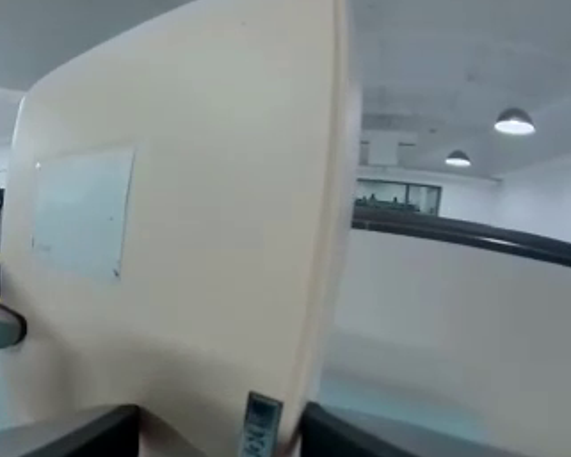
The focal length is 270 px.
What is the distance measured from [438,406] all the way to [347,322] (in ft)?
0.683

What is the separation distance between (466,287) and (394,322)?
4.86 inches

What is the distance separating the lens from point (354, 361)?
431mm

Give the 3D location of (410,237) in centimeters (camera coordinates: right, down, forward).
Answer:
(18.6, 1.0, 40.1)

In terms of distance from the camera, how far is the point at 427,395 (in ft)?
1.277

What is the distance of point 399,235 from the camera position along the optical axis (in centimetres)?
40.6

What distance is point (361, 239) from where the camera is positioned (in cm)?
42.2

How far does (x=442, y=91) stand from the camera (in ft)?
15.111

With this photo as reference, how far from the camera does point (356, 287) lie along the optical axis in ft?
1.402

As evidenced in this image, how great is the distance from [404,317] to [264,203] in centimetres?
40.6

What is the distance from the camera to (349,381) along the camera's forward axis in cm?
41.2

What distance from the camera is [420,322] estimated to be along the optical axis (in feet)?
1.312

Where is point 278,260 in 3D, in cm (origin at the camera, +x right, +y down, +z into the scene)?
(-0.2, 1.0, 8.9)

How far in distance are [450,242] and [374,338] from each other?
0.622 ft

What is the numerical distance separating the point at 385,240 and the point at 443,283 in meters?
0.110

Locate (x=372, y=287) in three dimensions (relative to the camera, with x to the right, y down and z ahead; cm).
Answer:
(13.9, 8.9, 42.1)

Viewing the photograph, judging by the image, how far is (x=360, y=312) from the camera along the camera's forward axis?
42.8 centimetres
